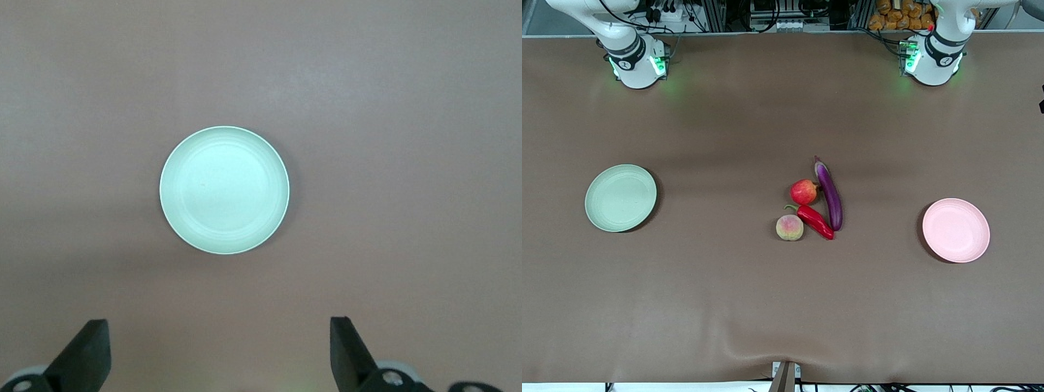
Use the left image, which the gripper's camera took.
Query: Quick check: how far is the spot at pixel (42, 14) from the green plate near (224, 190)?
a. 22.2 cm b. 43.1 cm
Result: b
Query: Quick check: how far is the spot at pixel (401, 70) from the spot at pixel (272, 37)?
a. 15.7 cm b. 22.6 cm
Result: b
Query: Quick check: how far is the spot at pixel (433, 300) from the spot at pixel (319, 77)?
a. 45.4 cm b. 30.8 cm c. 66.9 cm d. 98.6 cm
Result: a
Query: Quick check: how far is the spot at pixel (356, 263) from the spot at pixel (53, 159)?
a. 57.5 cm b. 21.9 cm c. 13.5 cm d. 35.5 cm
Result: a
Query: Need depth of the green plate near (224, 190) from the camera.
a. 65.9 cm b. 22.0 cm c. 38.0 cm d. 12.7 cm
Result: a
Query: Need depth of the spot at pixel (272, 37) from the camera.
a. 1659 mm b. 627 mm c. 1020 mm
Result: b
